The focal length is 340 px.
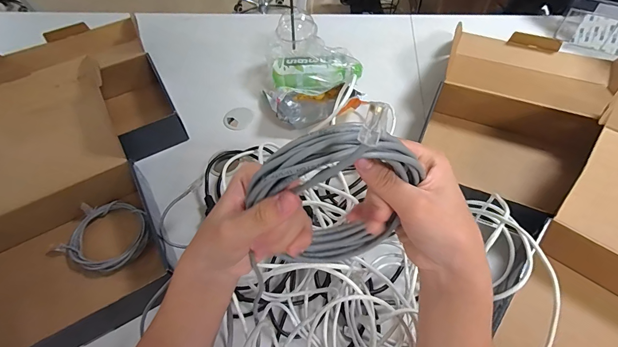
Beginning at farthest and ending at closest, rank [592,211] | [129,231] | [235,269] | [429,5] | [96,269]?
[429,5] > [129,231] > [96,269] > [592,211] > [235,269]

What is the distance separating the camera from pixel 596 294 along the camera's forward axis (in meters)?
0.483

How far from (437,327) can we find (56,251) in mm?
593

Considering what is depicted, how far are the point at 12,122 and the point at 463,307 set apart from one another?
850 mm

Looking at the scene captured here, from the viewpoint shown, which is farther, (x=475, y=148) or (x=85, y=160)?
(x=85, y=160)

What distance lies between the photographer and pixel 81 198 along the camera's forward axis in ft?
1.907

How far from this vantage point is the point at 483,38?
84.2 centimetres

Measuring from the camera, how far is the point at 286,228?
25.8cm

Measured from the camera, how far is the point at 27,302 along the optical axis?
511 mm

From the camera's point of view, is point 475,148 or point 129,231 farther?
point 475,148

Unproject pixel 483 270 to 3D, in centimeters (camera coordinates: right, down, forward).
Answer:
(13.0, 7.2, 24.9)

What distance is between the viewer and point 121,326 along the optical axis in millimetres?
496

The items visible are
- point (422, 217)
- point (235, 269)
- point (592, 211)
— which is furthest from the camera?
point (592, 211)

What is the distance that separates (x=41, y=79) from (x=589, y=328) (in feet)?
3.440

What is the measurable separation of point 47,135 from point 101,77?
6.23 inches

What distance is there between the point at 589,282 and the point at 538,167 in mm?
212

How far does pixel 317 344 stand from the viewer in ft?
1.478

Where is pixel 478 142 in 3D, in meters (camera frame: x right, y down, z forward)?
(0.337, -0.062, 0.667)

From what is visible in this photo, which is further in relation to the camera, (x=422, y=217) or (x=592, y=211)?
(x=592, y=211)

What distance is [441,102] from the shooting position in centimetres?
67.5

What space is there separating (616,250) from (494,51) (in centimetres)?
54.8

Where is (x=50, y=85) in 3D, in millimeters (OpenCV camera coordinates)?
(-537, -183, 696)

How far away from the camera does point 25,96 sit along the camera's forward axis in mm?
679
